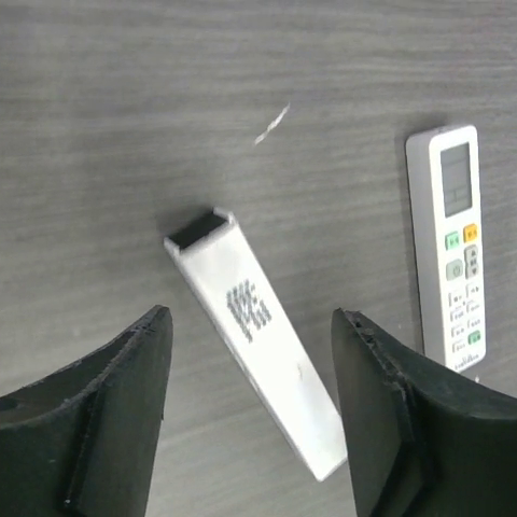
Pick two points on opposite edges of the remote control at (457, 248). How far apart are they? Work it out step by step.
Actual size ≈ 3.8 cm
Edge pixels: (415, 250), (481, 247)
Size in pixels = √((481 - 415)² + (250 - 247)²) = 66 px
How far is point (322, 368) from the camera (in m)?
0.267
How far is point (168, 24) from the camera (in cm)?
18.8
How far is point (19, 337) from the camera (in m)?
0.191
